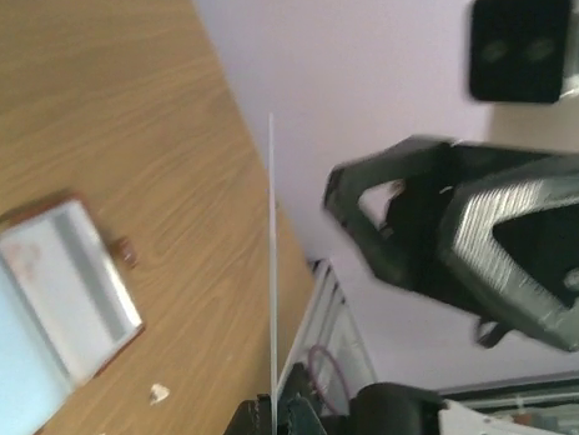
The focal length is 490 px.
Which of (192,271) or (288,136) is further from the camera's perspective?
(288,136)

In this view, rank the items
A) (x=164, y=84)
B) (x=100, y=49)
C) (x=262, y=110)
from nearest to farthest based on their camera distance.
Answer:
(x=100, y=49) → (x=164, y=84) → (x=262, y=110)

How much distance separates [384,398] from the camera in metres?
0.408

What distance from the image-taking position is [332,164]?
2.087ft

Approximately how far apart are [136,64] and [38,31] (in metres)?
0.101

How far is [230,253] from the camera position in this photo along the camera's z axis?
476 mm

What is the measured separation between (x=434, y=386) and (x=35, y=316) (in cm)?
66.5

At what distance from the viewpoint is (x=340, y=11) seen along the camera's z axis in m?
0.556

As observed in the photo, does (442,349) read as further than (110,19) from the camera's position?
Yes

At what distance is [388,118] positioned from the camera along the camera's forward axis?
59.4 centimetres

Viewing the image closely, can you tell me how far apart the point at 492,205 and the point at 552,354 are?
2.194ft

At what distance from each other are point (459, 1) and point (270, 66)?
0.709ft

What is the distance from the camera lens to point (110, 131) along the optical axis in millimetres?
364

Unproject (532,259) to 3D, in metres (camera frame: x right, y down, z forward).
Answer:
(0.082, 0.014, 0.167)

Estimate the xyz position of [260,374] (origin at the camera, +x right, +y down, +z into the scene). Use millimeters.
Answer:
(-29, 153, 467)

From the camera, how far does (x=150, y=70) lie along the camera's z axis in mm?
436

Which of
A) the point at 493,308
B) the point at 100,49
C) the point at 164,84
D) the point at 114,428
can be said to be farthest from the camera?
the point at 164,84

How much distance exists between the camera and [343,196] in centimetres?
16.3

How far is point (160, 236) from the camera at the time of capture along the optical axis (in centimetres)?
38.4

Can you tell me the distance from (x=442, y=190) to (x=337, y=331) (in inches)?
19.74

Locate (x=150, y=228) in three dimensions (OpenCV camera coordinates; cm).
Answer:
(-10.8, 0.8, 37.6)

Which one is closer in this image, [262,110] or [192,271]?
[192,271]

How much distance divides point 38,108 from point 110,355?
0.161 meters
